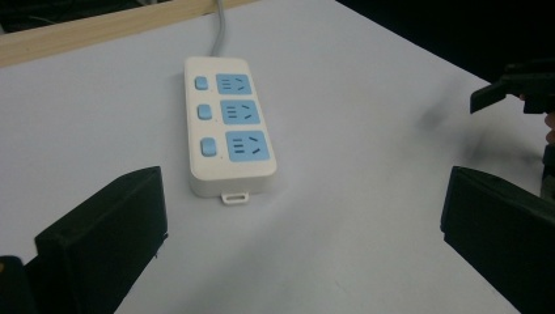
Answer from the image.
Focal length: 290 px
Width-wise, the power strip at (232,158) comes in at 6.9 centimeters.
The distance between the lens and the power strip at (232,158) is 23.5 centimeters.
